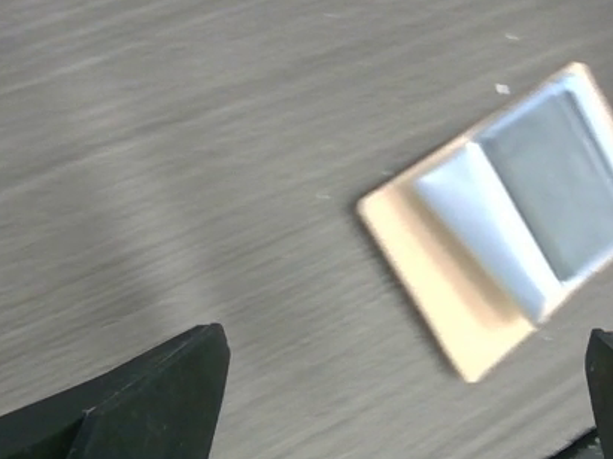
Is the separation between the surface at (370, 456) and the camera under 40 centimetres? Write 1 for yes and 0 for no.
1
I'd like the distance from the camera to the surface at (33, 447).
Around 8 centimetres
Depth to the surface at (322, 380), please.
Around 30 centimetres
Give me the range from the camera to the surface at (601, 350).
Around 13 centimetres
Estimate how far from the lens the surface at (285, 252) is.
Around 30 centimetres
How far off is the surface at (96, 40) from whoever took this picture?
Around 28 centimetres
